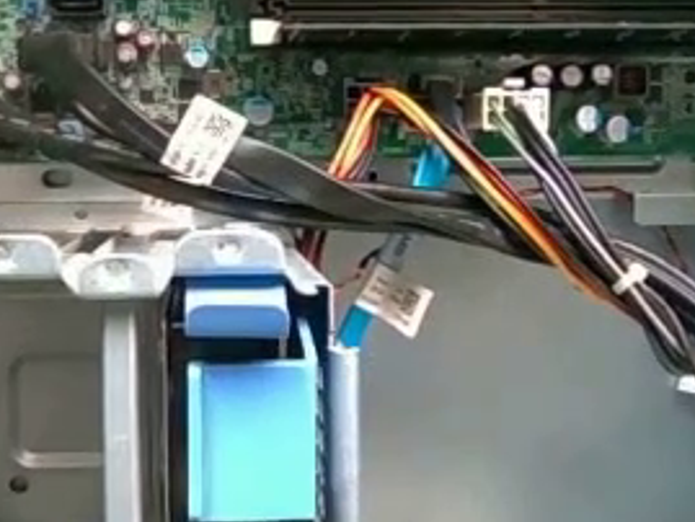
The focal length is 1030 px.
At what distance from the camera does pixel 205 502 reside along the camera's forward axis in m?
0.165

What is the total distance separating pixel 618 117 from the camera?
306mm

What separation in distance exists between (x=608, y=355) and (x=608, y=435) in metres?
0.027

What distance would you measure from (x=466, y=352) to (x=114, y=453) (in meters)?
0.186

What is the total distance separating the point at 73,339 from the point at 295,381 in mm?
164

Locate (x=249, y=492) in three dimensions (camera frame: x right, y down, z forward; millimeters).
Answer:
(-16, 37, 165)

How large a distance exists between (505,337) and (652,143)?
7.5cm

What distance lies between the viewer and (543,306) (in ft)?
1.104

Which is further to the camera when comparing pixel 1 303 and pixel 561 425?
pixel 561 425

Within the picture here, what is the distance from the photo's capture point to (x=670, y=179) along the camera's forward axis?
329 millimetres

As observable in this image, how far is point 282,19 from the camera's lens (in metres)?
0.280

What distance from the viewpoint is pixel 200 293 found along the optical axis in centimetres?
16.0

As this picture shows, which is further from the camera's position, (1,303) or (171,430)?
(1,303)

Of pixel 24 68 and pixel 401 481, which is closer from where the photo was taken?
pixel 24 68

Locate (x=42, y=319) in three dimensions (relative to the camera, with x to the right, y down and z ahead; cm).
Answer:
(-9.4, 1.8, 30.8)

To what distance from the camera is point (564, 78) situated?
300 mm

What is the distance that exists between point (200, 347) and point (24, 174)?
0.158m

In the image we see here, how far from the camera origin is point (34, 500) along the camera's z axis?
312mm

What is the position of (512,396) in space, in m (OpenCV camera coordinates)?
(0.053, 0.044, 0.338)

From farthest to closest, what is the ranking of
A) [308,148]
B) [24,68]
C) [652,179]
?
[652,179] → [308,148] → [24,68]

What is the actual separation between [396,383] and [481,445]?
35mm

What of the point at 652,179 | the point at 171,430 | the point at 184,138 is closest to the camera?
the point at 171,430

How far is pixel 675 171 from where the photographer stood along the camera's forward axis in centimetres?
32.9
